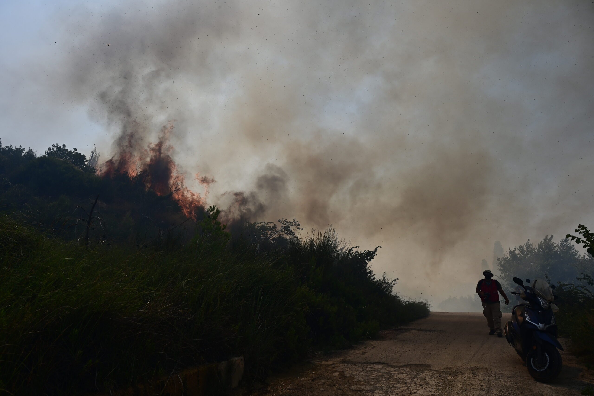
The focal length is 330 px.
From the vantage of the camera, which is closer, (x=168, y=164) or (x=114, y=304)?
(x=114, y=304)

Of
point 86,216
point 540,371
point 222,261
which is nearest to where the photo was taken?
point 540,371

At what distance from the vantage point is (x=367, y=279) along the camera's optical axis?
1295 centimetres

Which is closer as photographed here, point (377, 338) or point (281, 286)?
point (281, 286)

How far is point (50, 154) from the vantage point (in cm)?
4834

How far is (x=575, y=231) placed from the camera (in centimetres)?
518

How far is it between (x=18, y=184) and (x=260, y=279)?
123 ft

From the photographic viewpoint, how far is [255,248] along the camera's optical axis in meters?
7.72

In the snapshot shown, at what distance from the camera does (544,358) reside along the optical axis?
14.1ft

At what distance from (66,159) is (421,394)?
5530 cm

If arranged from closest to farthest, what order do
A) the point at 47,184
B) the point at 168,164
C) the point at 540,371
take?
the point at 540,371 → the point at 47,184 → the point at 168,164

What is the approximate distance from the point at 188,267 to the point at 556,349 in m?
5.27

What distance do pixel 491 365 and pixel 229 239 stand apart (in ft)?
18.4

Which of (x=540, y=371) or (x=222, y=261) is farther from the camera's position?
(x=222, y=261)

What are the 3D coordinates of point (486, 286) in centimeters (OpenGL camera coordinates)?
(518, -242, -893)

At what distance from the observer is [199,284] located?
14.7ft

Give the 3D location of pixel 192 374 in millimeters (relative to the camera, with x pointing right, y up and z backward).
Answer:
(-1082, -1817, -3371)

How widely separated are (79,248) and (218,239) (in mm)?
3094

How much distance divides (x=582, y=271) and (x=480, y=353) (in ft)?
245

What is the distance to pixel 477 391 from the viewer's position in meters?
3.85

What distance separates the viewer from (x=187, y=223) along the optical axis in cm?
3259

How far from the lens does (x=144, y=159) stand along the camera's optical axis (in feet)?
146

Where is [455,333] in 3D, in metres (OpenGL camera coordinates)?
(4.10, -3.52, -8.46)
